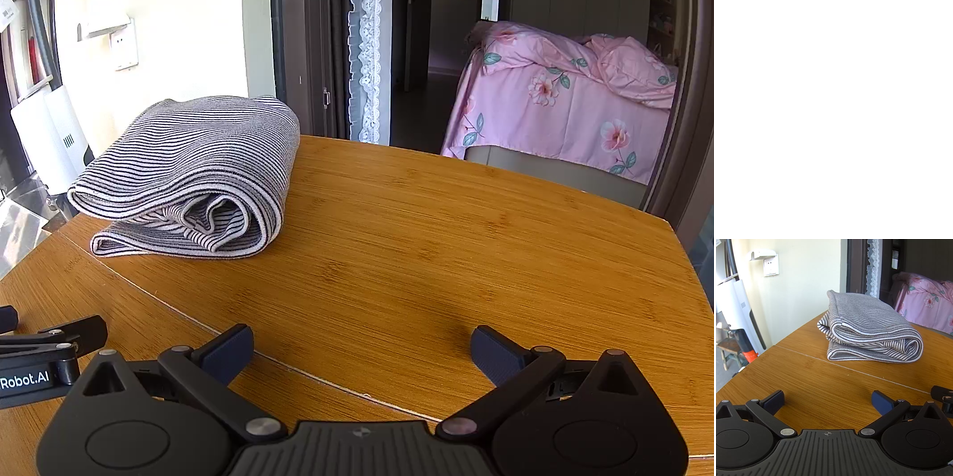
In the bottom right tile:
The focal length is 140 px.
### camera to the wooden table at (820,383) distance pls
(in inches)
7 inches

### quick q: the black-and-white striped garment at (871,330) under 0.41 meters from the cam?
yes

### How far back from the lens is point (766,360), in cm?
21 centimeters

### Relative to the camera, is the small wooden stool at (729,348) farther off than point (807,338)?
yes

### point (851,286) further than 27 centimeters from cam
yes

